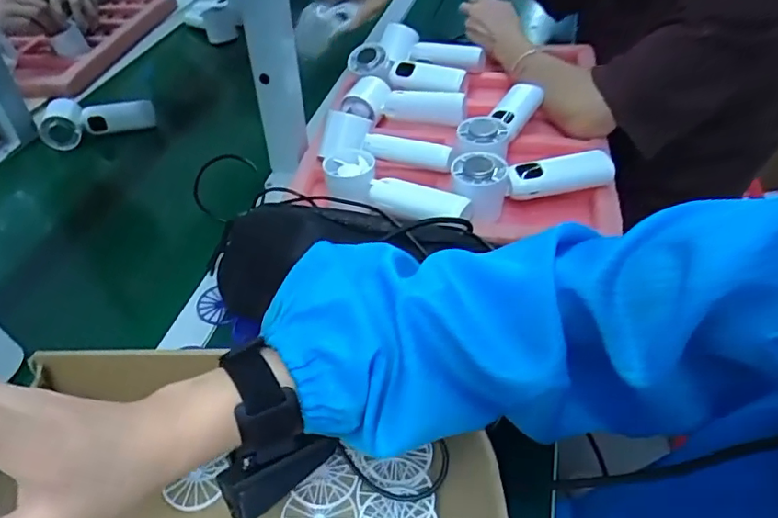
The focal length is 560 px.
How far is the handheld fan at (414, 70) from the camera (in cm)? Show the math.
Opposite edges: (350, 55), (463, 89)
True size ~ 15.7 cm
Size in the image = sqrt((463 - 350)**2 + (89 - 55)**2) = 118 px
Distance from the camera = focal length * true size / size in the image = 560 * 15.7 / 118 = 74.5 cm
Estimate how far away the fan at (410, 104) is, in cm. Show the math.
Opposite edges: (344, 95), (465, 116)
True size ~ 15.2 cm
Size in the image = sqrt((465 - 344)**2 + (116 - 95)**2) = 123 px
Distance from the camera = focal length * true size / size in the image = 560 * 15.2 / 123 = 69.2 cm
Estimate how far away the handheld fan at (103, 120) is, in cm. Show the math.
Opposite edges: (38, 124), (156, 124)
True size ~ 16.9 cm
Size in the image = 156 - 38 = 118 px
Distance from the camera = focal length * true size / size in the image = 560 * 16.9 / 118 = 80.2 cm
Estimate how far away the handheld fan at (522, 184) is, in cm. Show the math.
Opposite edges: (451, 184), (614, 181)
True size ~ 16.5 cm
Size in the image = sqrt((614 - 451)**2 + (184 - 181)**2) = 163 px
Distance from the camera = focal length * true size / size in the image = 560 * 16.5 / 163 = 56.7 cm
